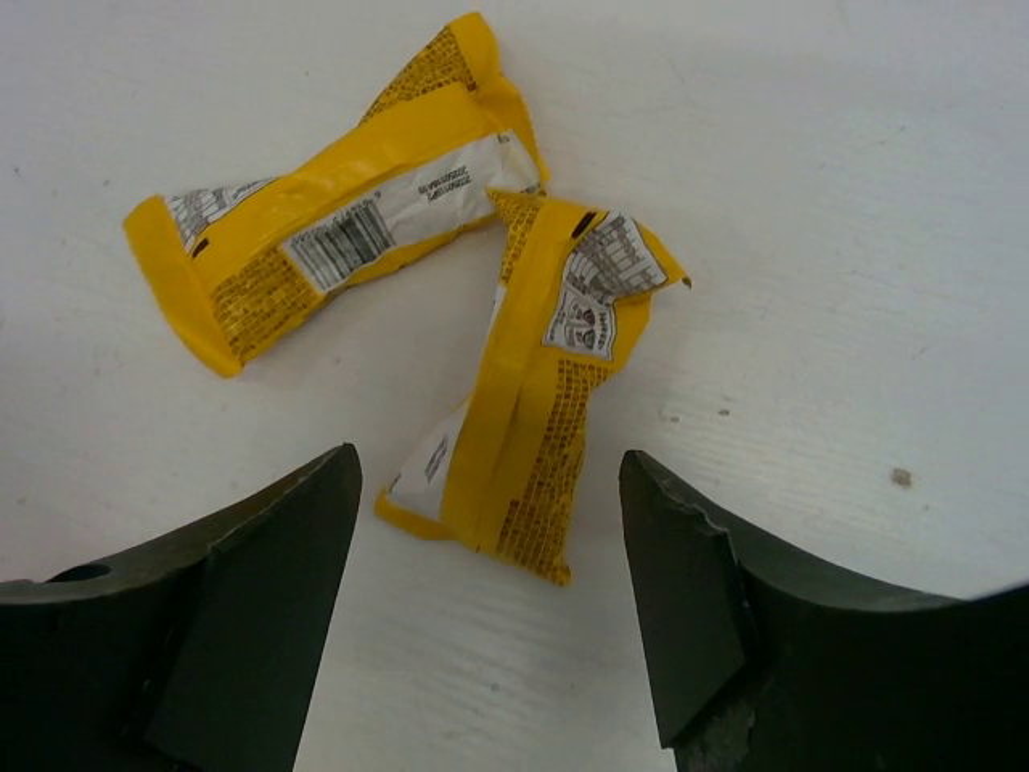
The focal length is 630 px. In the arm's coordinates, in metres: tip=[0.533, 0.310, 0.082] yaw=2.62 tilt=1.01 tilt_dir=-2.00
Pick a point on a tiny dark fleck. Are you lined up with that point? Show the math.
Tiny dark fleck: at (902, 476)
Going straight down, the gripper lands at: (498, 465)
Gap right in the image ≈ 0.117 m
Gap up in the image ≈ -0.002 m
Image right, in the arm's axes = (cos(yaw), sin(yaw)) = (cos(2.62), sin(2.62)) = (-0.867, 0.498)
Image up, in the arm's axes = (-sin(yaw), cos(yaw)) = (-0.498, -0.867)
Move = gap right × image right + gap up × image up = 0.117 × (-0.867, 0.498) + (-0.002) × (-0.498, -0.867) = (-0.100, 0.060) m
Goal = tip + move = (0.533, 0.310) + (-0.100, 0.060) = (0.433, 0.370) m
Distance to move = √((-0.100)² + 0.060²) = 0.117 m
Lined up (within 0.02 m)? 0.117 ≥ 0.02, so no
